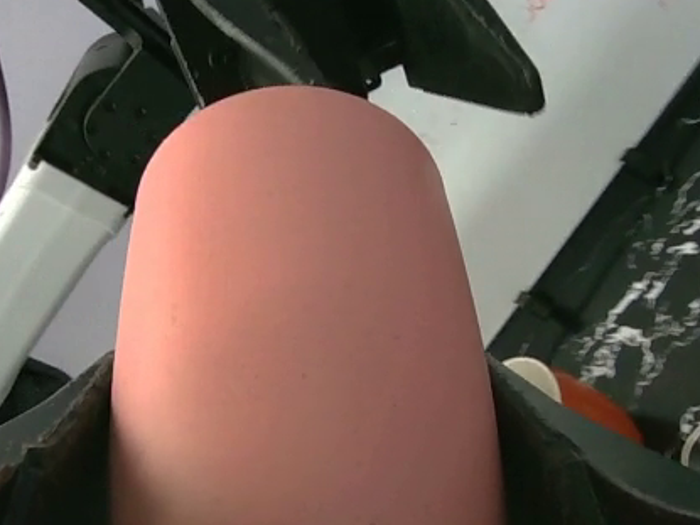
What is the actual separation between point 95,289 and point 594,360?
0.49m

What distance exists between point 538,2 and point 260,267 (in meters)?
0.54

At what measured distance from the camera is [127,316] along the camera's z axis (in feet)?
0.37

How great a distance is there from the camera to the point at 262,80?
0.655 feet

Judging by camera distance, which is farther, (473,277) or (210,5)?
(473,277)

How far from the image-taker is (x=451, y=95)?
21.7cm

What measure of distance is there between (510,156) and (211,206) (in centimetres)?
50.1

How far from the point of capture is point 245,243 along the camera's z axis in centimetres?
10.8

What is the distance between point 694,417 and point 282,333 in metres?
0.45

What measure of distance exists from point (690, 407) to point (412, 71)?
354mm

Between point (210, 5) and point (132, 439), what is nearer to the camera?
point (132, 439)

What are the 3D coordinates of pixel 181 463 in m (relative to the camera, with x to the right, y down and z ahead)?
(-0.023, 0.027, 0.087)

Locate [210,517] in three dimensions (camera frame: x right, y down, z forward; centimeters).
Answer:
(-1.8, 3.2, 8.1)

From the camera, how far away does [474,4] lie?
188mm

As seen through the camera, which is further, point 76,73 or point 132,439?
point 76,73

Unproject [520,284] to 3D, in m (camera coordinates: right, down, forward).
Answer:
(0.150, 0.020, 0.594)

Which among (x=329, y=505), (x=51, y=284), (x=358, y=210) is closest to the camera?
(x=329, y=505)

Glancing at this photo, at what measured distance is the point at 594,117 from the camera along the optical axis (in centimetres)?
56.6

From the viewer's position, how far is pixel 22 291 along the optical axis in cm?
34.6

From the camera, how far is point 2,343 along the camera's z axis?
359mm

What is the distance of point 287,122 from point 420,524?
0.261 feet

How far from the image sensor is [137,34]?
287mm

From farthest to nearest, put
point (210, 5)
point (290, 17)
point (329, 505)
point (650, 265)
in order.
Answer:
point (650, 265)
point (290, 17)
point (210, 5)
point (329, 505)
